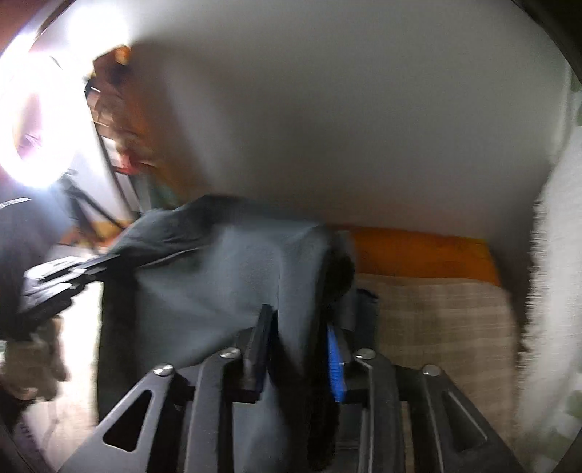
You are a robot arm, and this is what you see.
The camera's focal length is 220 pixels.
- the point at (x=357, y=182) depth from viewpoint: 24.5 centimetres
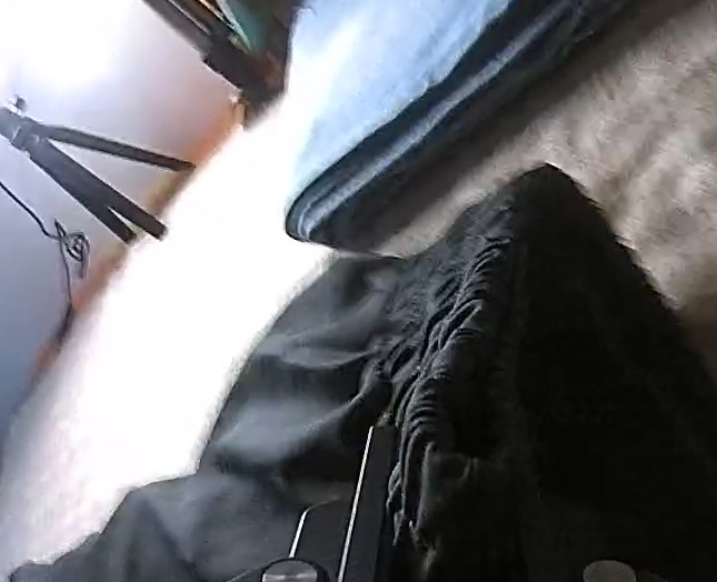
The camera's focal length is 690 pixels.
- the point at (x=78, y=355) depth from viewpoint: 67.3 centimetres
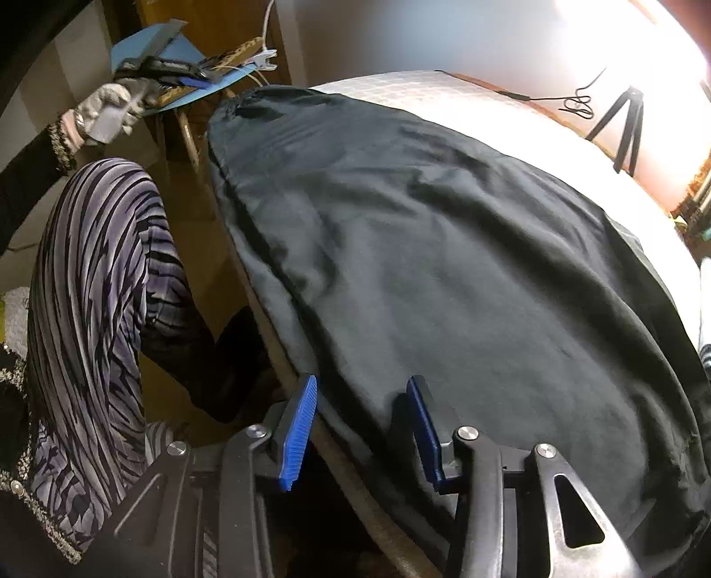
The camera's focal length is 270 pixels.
- the point at (x=176, y=309) depth from viewpoint: 26.5 centimetres
